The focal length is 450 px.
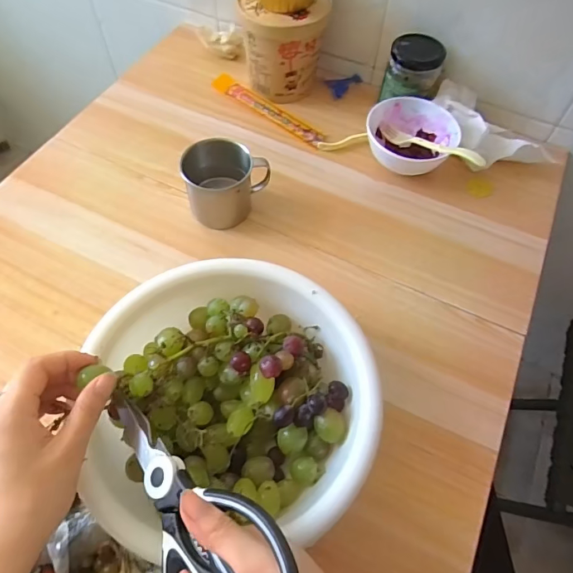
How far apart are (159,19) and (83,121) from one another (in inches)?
13.33

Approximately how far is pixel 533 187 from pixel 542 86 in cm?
12.6

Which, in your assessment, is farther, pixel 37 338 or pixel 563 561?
pixel 563 561

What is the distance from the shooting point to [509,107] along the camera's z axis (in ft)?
1.941

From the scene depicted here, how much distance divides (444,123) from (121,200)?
0.396 meters

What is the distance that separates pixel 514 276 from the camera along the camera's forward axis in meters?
0.472

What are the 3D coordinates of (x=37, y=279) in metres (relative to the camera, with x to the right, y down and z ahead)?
(-0.256, -0.007, 0.457)

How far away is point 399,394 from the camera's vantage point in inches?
16.21

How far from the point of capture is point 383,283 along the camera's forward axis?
471 mm

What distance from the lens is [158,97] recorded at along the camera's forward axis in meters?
0.604

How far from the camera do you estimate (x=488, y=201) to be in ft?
1.764

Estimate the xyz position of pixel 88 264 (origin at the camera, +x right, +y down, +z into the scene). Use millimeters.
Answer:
(-209, -23, 470)

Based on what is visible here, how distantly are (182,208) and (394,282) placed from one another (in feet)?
0.830

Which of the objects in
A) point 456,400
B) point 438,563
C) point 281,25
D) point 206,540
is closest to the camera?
point 206,540

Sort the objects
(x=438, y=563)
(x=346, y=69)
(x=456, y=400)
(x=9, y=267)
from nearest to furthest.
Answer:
1. (x=438, y=563)
2. (x=456, y=400)
3. (x=9, y=267)
4. (x=346, y=69)

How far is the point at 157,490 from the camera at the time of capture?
268 mm

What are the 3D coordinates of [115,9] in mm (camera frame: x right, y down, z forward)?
(-297, -481, 774)

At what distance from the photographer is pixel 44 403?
310mm

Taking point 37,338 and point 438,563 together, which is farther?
point 37,338

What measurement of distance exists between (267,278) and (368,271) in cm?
14.1

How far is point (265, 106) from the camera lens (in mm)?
603

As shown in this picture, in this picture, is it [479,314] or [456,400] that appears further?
[479,314]

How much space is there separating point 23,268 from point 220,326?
23.7 centimetres
